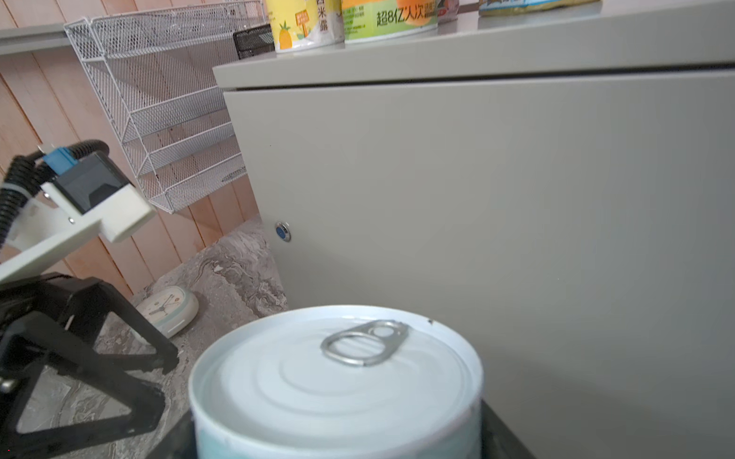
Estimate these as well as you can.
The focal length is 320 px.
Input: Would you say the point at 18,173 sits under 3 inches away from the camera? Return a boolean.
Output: false
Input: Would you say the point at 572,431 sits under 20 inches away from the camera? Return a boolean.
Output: true
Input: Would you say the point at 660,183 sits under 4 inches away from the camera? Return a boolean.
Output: false
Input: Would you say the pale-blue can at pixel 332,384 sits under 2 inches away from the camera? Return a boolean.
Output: false
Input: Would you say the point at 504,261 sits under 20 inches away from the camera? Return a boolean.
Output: true
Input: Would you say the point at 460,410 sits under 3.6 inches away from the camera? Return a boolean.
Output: true
